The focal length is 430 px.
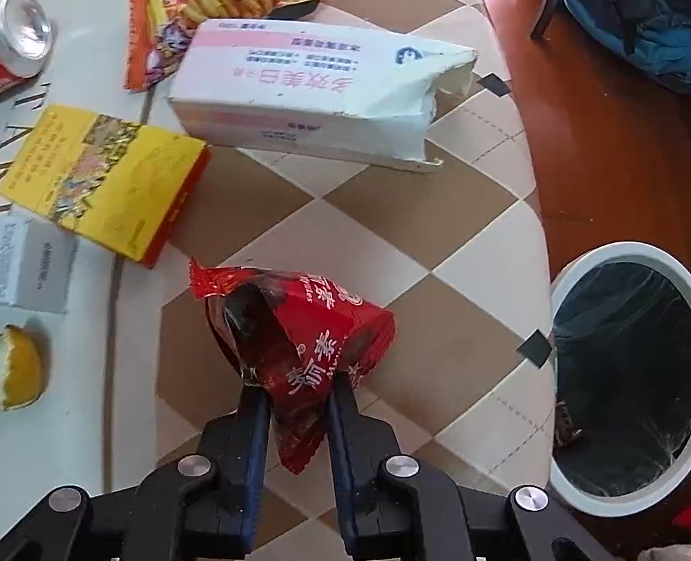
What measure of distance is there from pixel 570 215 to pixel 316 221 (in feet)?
2.050

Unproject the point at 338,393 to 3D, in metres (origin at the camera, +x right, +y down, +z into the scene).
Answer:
(-0.001, 0.028, 0.105)

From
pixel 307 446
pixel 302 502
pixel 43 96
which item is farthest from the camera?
pixel 43 96

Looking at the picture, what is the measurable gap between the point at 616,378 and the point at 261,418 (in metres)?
0.535

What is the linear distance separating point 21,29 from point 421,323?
259mm

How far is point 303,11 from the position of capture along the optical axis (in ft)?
0.584

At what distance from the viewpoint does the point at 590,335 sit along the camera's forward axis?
49.7 centimetres

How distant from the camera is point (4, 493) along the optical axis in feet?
0.428

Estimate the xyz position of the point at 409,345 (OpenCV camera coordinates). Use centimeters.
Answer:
(2.3, 2.3, 15.0)

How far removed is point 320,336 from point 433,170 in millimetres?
93

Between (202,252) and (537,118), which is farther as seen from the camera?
(537,118)

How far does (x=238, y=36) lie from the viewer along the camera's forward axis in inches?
5.59

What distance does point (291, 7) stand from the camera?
0.171m

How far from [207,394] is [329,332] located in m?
0.067

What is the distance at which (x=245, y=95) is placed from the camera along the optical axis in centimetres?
13.6

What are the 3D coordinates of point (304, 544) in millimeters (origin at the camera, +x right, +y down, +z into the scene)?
(-12, 96, 133)

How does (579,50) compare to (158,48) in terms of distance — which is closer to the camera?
(158,48)

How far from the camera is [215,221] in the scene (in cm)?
16.1

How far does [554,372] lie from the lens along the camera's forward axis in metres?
0.152

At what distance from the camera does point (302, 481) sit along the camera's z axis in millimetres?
138

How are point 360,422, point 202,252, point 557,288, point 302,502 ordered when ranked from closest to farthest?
point 360,422
point 302,502
point 202,252
point 557,288

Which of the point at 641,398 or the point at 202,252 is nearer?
the point at 202,252

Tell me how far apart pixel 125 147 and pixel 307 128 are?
0.259 ft
